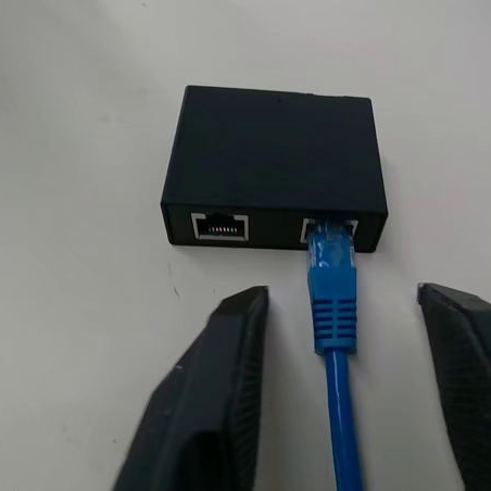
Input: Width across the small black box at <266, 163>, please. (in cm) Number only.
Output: 5.7
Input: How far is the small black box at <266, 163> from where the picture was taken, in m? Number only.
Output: 0.115
